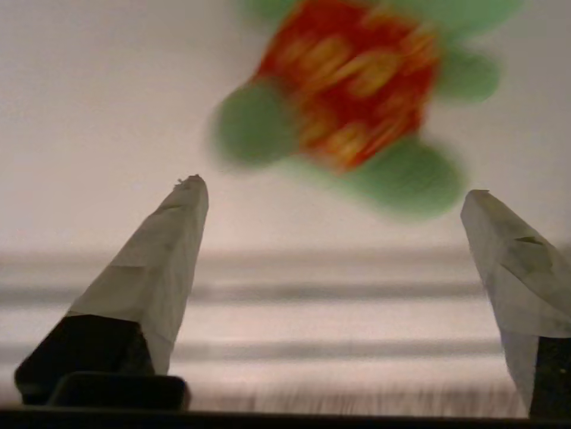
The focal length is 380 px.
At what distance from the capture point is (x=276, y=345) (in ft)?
0.86

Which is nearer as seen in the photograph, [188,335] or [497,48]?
[497,48]

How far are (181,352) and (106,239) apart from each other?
0.09 metres

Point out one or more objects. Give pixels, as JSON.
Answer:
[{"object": "frog", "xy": [353, 89]}]

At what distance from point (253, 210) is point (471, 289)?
0.15m

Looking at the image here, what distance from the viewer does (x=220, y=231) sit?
24.5 centimetres

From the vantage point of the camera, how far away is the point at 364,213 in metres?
0.24

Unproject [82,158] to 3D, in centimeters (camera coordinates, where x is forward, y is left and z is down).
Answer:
(23.8, 12.3, -3.4)

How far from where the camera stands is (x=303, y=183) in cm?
23.7

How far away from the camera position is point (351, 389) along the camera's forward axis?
10.31 inches

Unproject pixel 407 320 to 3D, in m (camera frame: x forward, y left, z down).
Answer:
(0.257, -0.083, 0.072)

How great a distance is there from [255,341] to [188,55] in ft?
0.61

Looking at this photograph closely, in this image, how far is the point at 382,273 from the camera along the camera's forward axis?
0.25 m

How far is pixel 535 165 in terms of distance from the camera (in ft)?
0.76

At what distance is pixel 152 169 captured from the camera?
0.24 m

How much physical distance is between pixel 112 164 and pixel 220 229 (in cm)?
7.7
